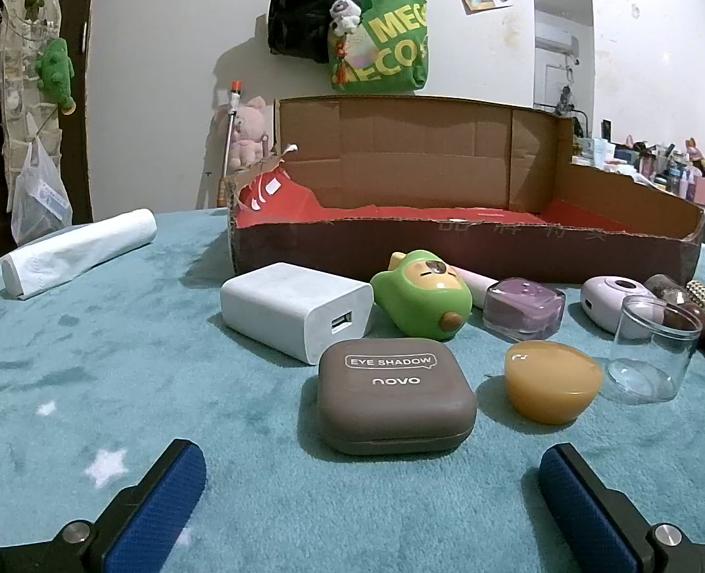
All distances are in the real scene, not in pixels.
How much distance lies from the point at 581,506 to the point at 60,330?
0.819 ft

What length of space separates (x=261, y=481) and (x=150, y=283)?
19.5 centimetres

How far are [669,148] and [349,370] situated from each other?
187.5 centimetres

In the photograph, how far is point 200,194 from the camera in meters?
1.42

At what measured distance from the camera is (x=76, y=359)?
0.16m

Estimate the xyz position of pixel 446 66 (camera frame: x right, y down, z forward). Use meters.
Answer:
(0.326, -0.807, 1.296)

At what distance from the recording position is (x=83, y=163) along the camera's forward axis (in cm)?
128.4

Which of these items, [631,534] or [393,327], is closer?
[631,534]

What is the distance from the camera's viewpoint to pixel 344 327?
172mm

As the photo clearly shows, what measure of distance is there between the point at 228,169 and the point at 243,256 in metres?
1.20

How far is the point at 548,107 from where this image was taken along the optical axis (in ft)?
4.45

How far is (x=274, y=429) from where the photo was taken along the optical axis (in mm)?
121

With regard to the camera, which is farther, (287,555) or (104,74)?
(104,74)

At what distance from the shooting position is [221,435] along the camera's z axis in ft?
0.39

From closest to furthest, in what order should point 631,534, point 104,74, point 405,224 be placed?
1. point 631,534
2. point 405,224
3. point 104,74

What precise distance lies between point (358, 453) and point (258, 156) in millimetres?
1329

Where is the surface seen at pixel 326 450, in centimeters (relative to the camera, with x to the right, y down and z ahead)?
(-0.8, 4.8, 11.3)

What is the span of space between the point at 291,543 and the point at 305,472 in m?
0.02

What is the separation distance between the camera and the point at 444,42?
126.0 cm

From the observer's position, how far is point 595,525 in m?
0.06

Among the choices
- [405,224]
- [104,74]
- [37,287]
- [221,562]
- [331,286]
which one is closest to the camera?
[221,562]

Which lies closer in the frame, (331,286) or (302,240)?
(331,286)

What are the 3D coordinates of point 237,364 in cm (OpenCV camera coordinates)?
(-4.7, 3.1, 15.8)
